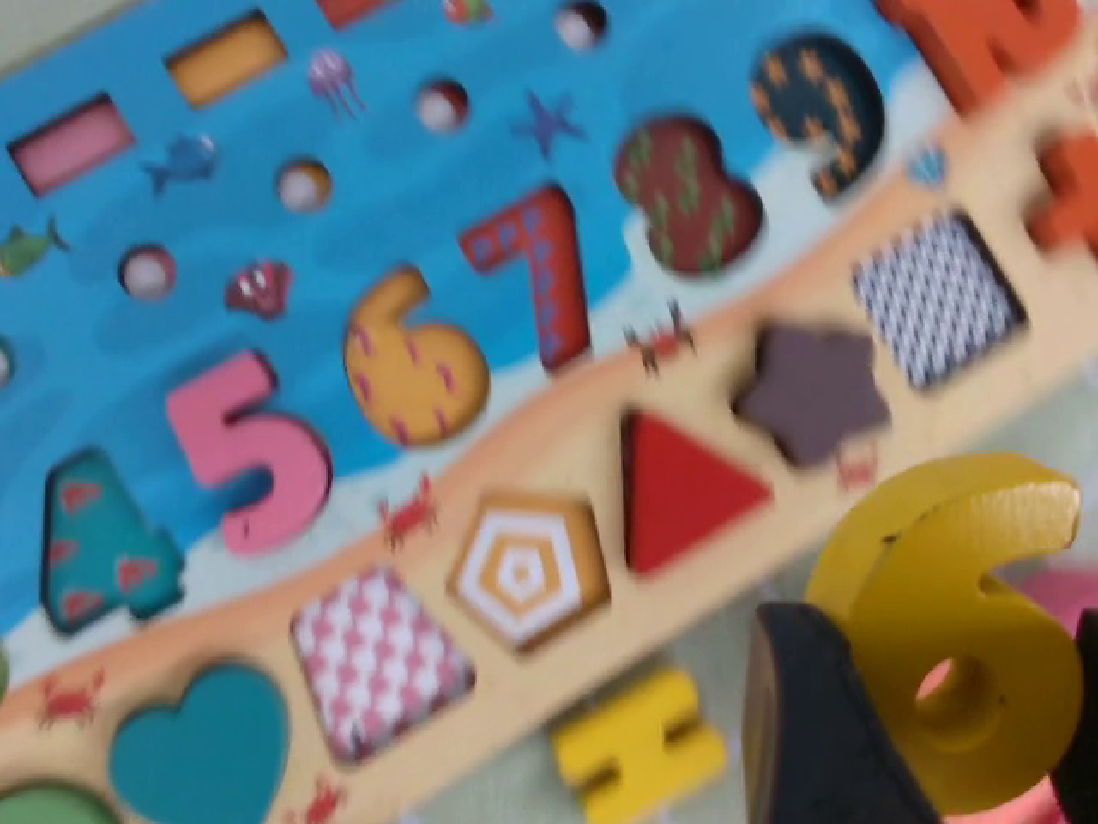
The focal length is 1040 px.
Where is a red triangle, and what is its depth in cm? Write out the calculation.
Position in the image: (678, 490)
Endpoints: (628, 565), (702, 447)
Span in pixels = sqrt((702 - 628)**2 + (565 - 447)**2) = 139 px
Actual span ~ 3.1 cm
Distance from the camera = focal length * actual span / span in pixels = 1040 * 3.1 / 139 = 23.2 cm
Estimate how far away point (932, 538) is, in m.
0.103
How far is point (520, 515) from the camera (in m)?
0.231
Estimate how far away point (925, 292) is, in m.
0.251
